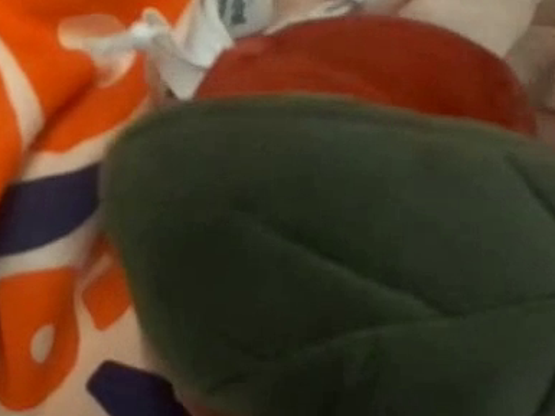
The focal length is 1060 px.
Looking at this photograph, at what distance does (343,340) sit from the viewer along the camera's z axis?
0.388 ft

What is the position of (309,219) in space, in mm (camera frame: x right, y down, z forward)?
(3, 1, 118)

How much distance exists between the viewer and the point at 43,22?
180mm

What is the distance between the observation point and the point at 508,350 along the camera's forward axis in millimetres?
117

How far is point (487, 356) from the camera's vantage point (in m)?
0.117

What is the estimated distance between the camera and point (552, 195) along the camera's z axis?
11.8 cm

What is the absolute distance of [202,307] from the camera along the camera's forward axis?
0.399 ft

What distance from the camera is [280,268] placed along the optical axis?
11.9 cm

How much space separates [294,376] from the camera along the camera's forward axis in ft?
0.394

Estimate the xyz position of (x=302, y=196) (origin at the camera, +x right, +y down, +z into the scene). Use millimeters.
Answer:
(2, -1, 118)

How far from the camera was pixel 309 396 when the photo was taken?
120mm

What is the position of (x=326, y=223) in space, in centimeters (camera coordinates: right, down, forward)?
(0.5, 0.2, 11.8)
